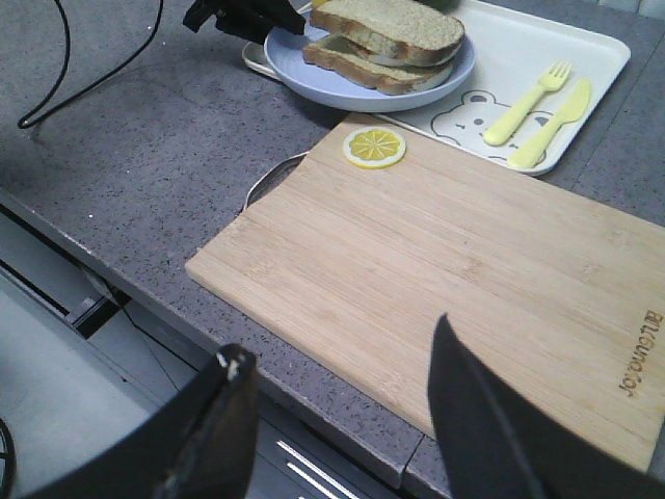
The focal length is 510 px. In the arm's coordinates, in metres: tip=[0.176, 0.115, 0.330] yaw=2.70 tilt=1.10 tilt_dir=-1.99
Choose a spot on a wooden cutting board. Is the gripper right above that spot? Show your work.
Wooden cutting board: pixel (349, 260)
Spot straight below the gripper: below the picture
Gap right in the picture ≈ 0.001 m
Gap up in the picture ≈ 0.199 m
Picture right, in the arm's axes = (cos(yaw), sin(yaw)) = (cos(2.70), sin(2.70)) = (-0.904, 0.427)
Picture up, in the arm's axes = (-sin(yaw), cos(yaw)) = (-0.427, -0.904)
Move = gap right × picture right + gap up × picture up = 0.001 × (-0.904, 0.427) + 0.199 × (-0.427, -0.904) = (-0.086, -0.179) m
New position = tip + move = (0.176, 0.115) + (-0.086, -0.179) = (0.090, -0.064) m
Length of the move = √((-0.086)² + (-0.179)²) = 0.199 m
Lined up (within 0.02 m)? 0.199 ≥ 0.02, so no
